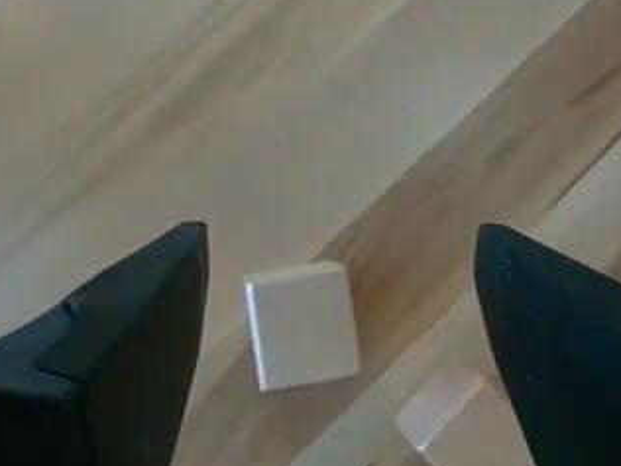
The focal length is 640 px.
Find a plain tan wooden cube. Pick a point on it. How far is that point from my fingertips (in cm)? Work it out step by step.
Where the fingertips would meet: pixel (354, 256), depth ≈ 11.0 cm
Plain tan wooden cube: pixel (301, 319), depth ≈ 21.1 cm
Ahead = object depth − fingertip depth = 21.1 − 11.0 = 10.1 cm
Right of the fingertips ≈ -0.8 cm
Down from the fingertips ≈ 3.9 cm
Distance = √(ahead² + right² + down²) = √(10.1² + (-0.8)² + 3.9²) = 10.9 cm
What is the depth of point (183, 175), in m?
0.215
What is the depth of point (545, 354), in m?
0.083
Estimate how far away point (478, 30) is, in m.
0.228
